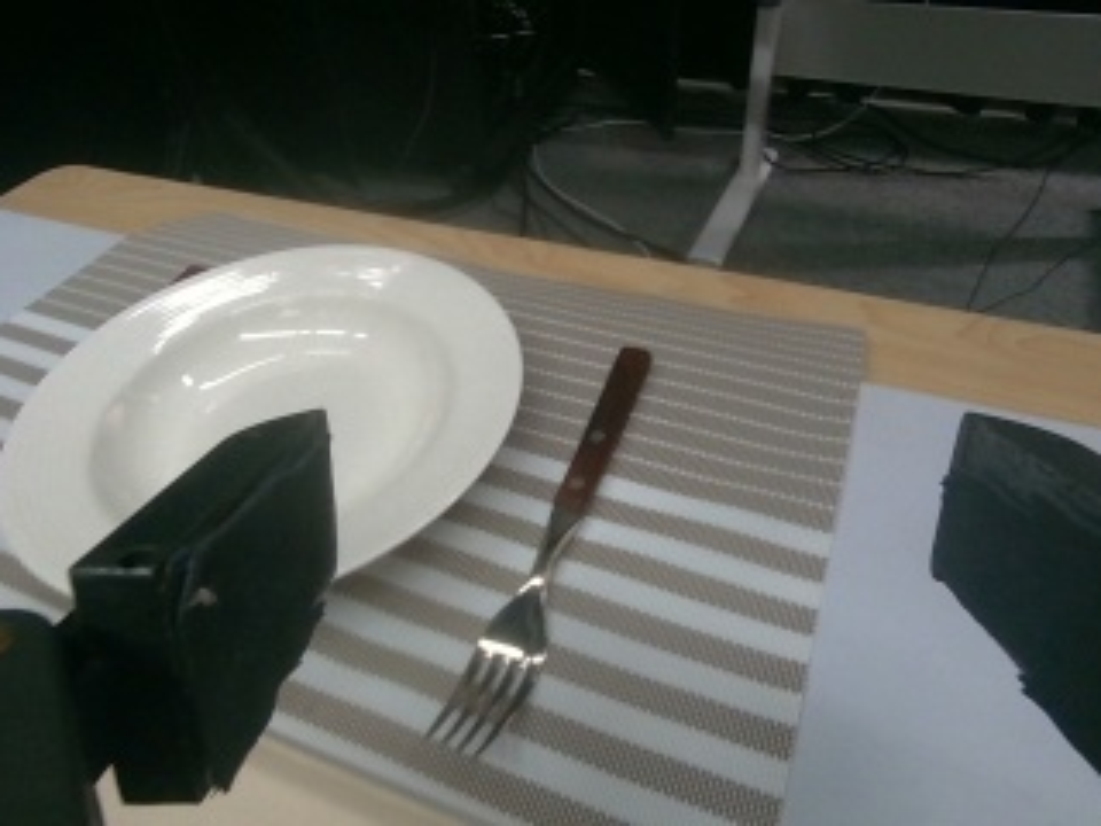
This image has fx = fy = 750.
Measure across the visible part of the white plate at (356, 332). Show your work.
Real size ≈ 21.0 cm
Edges: (11, 430), (516, 399)
Size in pixels = √((516 − 11)² + (430 − 399)²) = 506 px
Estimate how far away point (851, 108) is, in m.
1.918
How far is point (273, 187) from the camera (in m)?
1.548
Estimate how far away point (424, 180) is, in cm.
164.0
